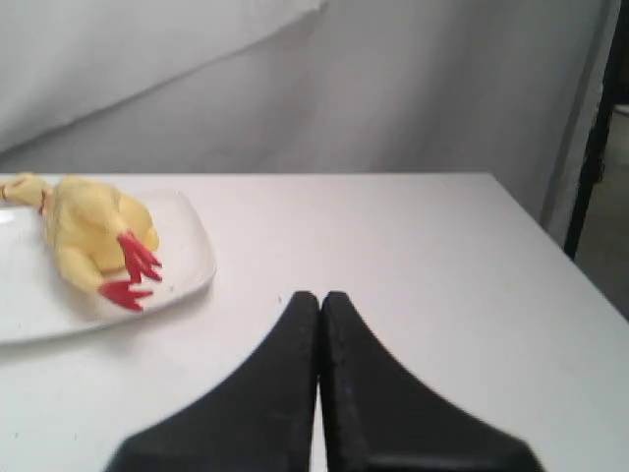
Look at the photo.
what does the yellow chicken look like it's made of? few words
rubber or soft plastic
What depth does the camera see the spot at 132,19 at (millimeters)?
In camera coordinates, the spot at 132,19 has a depth of 782 millimetres.
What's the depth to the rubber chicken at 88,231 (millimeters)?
The distance from the camera to the rubber chicken at 88,231 is 430 millimetres.
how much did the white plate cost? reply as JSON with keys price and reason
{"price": null, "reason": "can't tell the price from a photo"}
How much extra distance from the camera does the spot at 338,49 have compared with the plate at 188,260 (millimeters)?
The front-to-back separation from the plate at 188,260 back to the spot at 338,49 is 360 millimetres.
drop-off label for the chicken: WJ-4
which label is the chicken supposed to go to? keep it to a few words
label WJ-4
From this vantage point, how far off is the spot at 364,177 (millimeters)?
Relative to the camera, the spot at 364,177 sits at a depth of 688 millimetres.
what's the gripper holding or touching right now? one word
nothing
